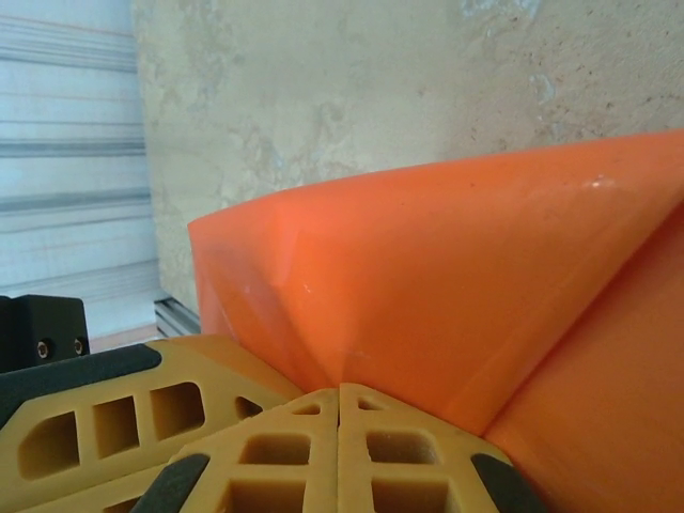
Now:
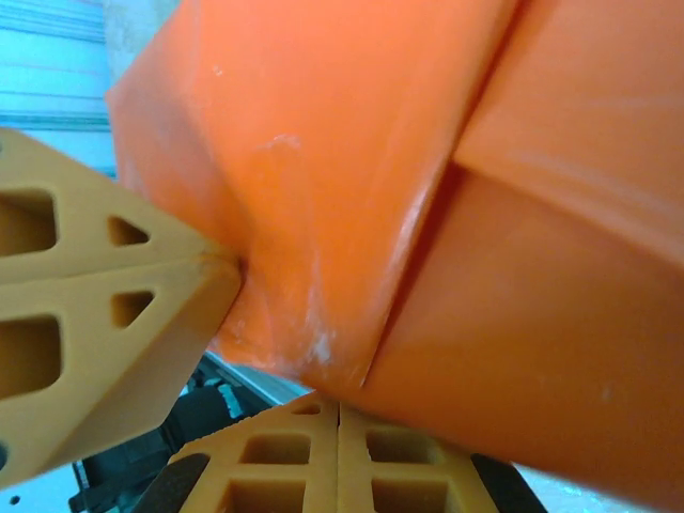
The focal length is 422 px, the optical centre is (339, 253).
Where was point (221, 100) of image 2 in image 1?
[308, 312]
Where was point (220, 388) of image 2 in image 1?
hidden
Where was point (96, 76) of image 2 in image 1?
[127, 103]
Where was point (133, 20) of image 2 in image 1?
[165, 58]
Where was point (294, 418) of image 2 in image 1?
on the gripper
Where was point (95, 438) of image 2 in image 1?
out of view
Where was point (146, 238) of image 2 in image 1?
[256, 409]
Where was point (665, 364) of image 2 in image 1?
out of view
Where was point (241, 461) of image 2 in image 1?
on the gripper
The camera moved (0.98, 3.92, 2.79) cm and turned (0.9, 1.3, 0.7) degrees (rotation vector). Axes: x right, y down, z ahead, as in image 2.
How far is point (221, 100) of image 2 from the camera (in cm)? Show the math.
Same point in image 1: (308, 312)
Lens distortion: small
Without the rotation = (308, 312) rotated by (-0.9, -1.3, -0.7) degrees = (299, 319)
Shift in y = 319 - 100 = 219 px
Pixels from centre = 319 - 253 = 66 px
Depth = (focal length * move down - pixels from centre * move ahead) / shift = (422 * 3.92 - 66 * 2.79) / 219 = (1654.24 - 184.14) / 219 = 1470.1 / 219 = 6.7 cm
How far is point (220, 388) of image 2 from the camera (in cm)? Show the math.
Same point in image 1: hidden, so can't triangulate
Depth by eye: about 42.6 cm
